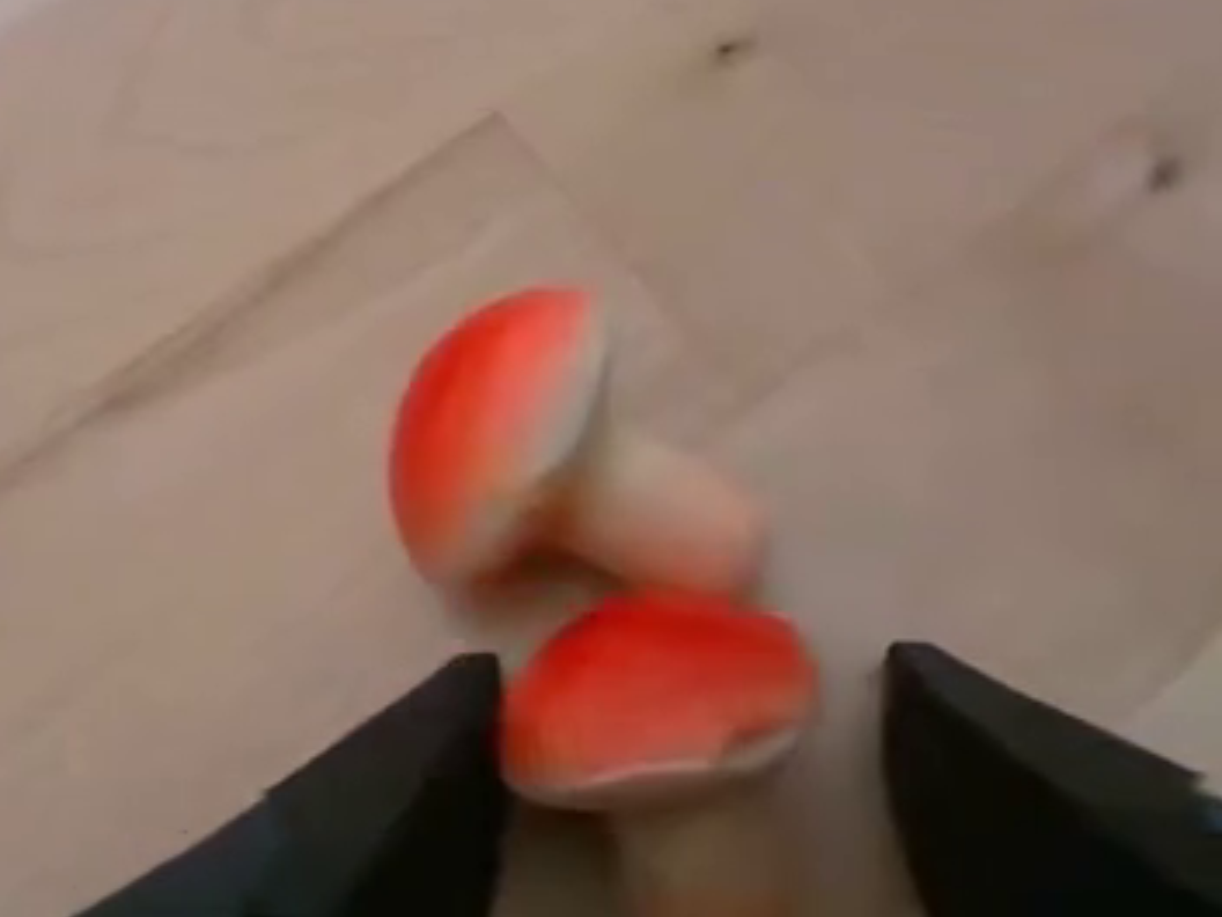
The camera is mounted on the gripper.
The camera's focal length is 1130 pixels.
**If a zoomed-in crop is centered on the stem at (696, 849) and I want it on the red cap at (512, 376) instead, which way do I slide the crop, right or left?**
Left.

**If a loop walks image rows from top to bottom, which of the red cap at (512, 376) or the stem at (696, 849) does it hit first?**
The red cap.

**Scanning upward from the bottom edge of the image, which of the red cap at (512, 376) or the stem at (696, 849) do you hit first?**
The stem.

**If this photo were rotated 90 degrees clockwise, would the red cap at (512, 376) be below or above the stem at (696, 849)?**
Above.

